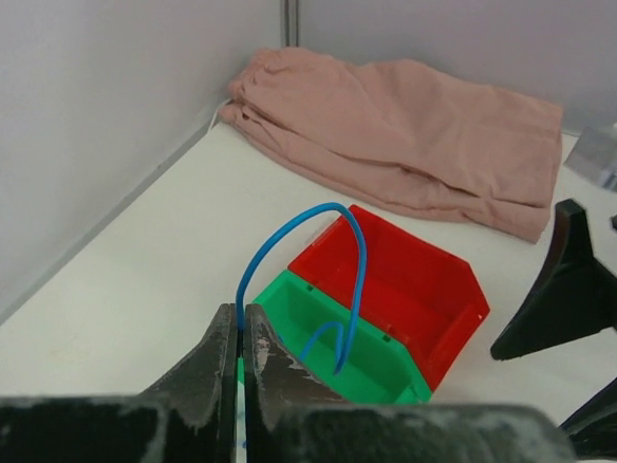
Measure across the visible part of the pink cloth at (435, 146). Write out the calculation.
True size ≈ 49.5 cm
Endpoints: (231, 84), (554, 182)
Apparent size = √((554 − 231)² + (182 − 84)²) = 338 px
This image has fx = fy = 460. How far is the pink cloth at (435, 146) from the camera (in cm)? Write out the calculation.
Distance from the camera = focal length × true size ÷ apparent size = 460 × 49.5 ÷ 338 = 67.4 cm
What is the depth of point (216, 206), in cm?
64.9
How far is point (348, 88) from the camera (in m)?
0.74
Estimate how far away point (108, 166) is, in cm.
64.1
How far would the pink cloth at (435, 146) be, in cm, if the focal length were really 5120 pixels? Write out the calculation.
Distance from the camera = focal length × true size ÷ apparent size = 5120 × 49.5 ÷ 338 = 749.8 cm
